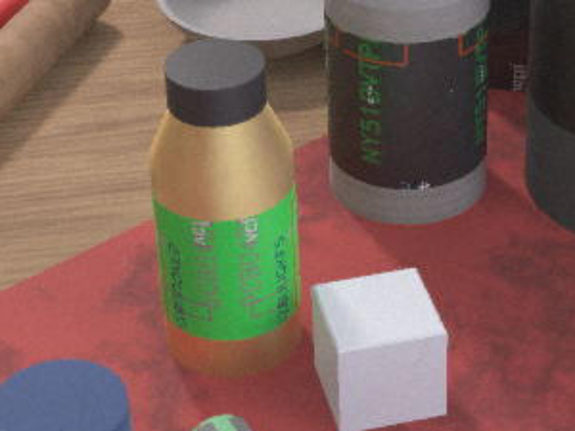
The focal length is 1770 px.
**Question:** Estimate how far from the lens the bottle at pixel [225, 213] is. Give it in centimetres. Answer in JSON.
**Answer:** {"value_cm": 52.9}

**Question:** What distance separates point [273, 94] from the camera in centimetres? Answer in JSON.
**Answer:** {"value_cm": 70.5}

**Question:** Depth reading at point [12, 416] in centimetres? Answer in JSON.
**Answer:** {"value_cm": 37.8}

